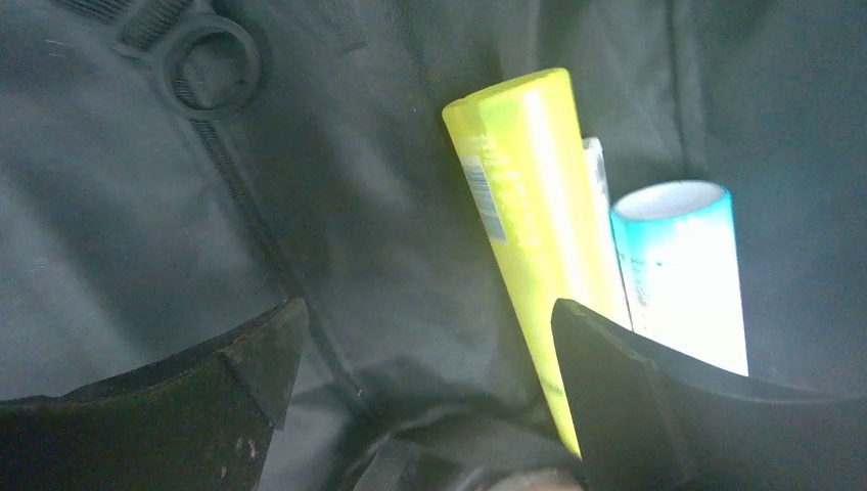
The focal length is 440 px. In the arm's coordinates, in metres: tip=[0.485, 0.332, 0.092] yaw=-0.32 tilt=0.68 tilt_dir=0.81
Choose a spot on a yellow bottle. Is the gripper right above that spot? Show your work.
Yellow bottle: at (513, 122)
Going straight down, the gripper lands at: (396, 270)
Error right in the image ≈ 0.029 m
Error up in the image ≈ 0.059 m
Image right, in the arm's axes = (cos(yaw), sin(yaw)) = (cos(-0.32), sin(-0.32)) = (0.949, -0.315)
Image up, in the arm's axes = (-sin(yaw), cos(yaw)) = (0.315, 0.949)
Move = error right · image right + error up · image up = 0.029 · (0.949, -0.315) + 0.059 · (0.315, 0.949) = (0.046, 0.047) m
Goal = tip + move = (0.485, 0.332) + (0.046, 0.047) = (0.531, 0.379) m
Length of the move = √(0.046² + 0.047²) = 0.066 m
Lined up (within 0.02 m)? 0.066 ≥ 0.02, so no
